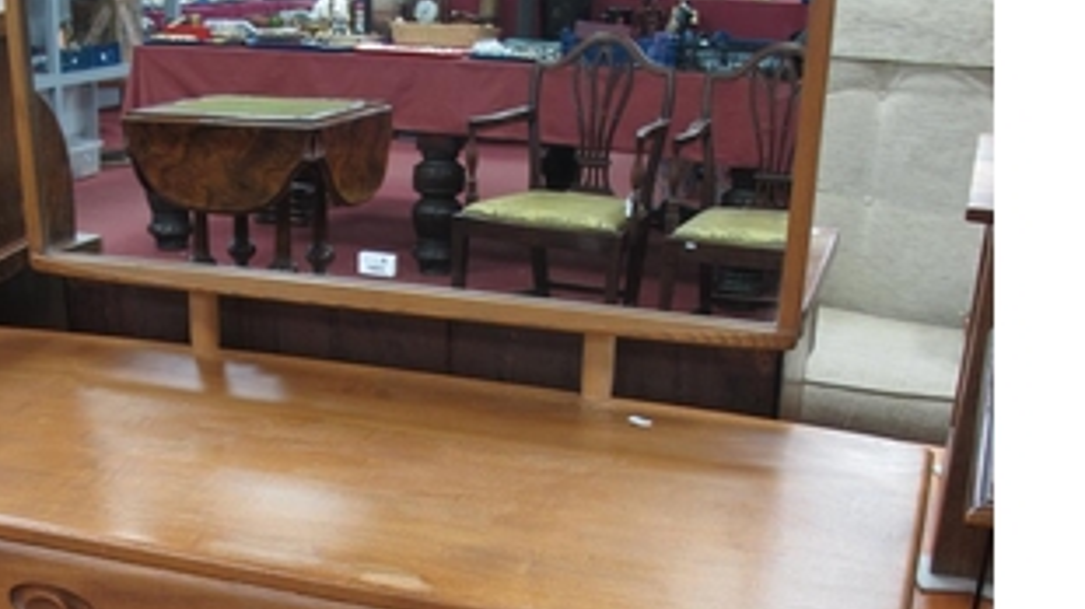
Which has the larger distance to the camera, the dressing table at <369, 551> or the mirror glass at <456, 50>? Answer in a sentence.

It would be the mirror glass.

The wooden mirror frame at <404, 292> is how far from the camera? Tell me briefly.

Maybe 190 centimetres.

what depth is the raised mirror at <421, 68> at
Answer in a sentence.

It's about 192 centimetres away.

